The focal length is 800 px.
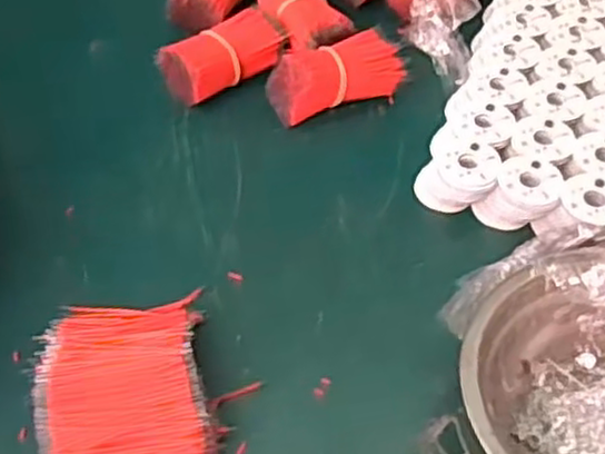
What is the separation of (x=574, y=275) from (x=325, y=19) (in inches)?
8.57

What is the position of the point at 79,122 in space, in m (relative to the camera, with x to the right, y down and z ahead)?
(-0.133, -0.062, 0.466)

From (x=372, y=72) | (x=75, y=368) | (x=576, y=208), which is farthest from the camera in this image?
(x=372, y=72)

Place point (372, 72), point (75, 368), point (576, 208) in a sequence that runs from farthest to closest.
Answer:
1. point (372, 72)
2. point (576, 208)
3. point (75, 368)

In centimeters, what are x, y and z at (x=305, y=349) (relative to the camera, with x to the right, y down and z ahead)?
(0.1, 5.7, 37.4)

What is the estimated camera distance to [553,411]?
0.354 m

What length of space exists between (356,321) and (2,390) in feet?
0.548

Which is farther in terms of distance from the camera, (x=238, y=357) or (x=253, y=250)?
(x=253, y=250)

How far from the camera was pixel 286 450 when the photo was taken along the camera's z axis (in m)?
0.347

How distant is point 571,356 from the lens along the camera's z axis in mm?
371

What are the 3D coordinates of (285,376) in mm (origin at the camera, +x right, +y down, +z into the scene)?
(-8, 68, 366)

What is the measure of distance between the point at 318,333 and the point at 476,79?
0.171 metres

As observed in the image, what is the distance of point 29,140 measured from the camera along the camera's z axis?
17.99 inches

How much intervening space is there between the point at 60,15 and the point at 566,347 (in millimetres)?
379

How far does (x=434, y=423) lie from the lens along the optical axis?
0.351 metres

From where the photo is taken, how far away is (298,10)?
483 millimetres

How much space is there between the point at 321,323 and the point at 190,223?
0.091 metres

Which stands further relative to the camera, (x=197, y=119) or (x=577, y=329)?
(x=197, y=119)

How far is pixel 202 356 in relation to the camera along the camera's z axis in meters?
0.371

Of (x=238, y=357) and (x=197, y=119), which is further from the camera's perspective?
(x=197, y=119)

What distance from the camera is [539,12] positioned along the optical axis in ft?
1.579

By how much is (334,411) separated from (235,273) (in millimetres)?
87

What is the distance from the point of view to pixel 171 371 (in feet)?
1.134
